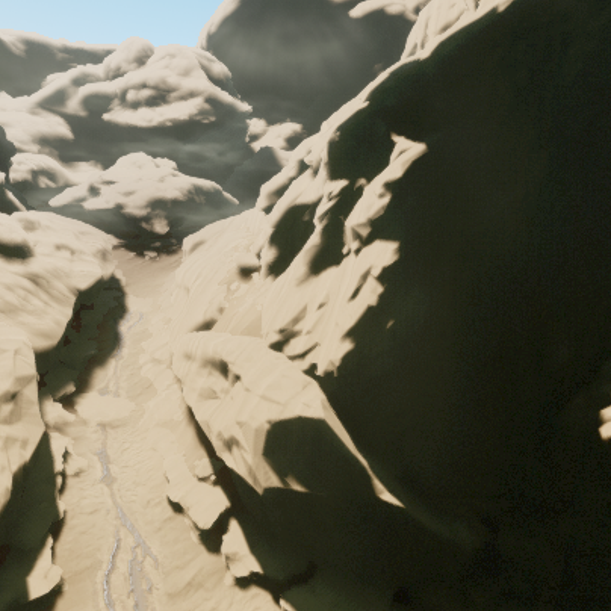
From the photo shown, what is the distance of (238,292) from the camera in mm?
26076

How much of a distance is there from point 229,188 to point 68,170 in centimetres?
2374

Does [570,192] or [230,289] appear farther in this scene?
[230,289]

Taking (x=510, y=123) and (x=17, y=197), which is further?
(x=17, y=197)

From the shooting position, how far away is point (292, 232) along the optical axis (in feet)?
79.8

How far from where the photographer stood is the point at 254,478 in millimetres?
16819

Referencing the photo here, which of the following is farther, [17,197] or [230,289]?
[17,197]

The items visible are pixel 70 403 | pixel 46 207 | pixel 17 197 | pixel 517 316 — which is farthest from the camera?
pixel 46 207

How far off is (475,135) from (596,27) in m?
5.89

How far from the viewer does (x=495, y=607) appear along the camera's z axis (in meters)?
15.7

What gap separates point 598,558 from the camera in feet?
43.8

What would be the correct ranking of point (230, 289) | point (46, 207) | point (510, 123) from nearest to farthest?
point (510, 123), point (230, 289), point (46, 207)

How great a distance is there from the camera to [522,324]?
1470 cm

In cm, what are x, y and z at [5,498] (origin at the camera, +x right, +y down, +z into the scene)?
(-897, 569, 1414)

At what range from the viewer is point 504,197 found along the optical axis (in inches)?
610

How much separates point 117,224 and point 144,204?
3706mm

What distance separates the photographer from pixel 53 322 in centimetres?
2465

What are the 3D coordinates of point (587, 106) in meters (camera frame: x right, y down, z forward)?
(8.54, -6.18, 15.35)

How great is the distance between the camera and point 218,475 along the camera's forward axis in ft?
64.2

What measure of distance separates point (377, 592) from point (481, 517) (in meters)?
4.10

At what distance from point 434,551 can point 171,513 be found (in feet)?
30.2

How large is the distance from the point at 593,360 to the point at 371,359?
6139mm

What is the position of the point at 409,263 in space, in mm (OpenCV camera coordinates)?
(3233, -1421, 15954)
